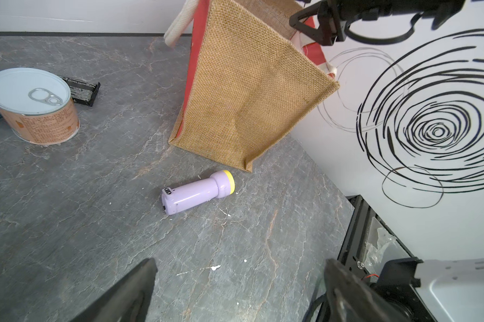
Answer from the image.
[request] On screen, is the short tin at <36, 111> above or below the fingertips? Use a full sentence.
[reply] The short tin at <36, 111> appears above the fingertips in the image.
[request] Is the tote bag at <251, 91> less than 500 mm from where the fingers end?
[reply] Yes
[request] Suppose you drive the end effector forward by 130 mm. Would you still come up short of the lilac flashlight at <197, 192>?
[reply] Yes
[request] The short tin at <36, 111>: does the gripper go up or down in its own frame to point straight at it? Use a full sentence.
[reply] To aim directly at the short tin at <36, 111>, the end effector must shift, in its own frame, up.
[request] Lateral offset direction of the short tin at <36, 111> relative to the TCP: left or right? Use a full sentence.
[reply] With the gripper as reference, the short tin at <36, 111> sits to the left.
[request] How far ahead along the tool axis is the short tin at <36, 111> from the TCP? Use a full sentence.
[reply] Only counting the approach direction, the short tin at <36, 111> is forward of the fingertip plane by 6.5 in.
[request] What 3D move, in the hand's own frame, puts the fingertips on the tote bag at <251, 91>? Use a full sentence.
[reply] The TCP reaches the tote bag at <251, 91> after a tool-frame translation of 0.7 in right, 2.1 in up and 9.6 in forward.
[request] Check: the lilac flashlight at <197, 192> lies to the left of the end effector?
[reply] Yes
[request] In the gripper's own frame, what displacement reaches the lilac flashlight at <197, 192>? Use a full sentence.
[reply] The fingertips will meet the lilac flashlight at <197, 192> after a gripper-frame move of 2.8 in left, 3.5 in down and 7.2 in forward.
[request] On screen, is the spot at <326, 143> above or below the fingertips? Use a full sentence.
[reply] The spot at <326, 143> appears above the fingertips in the camera image.
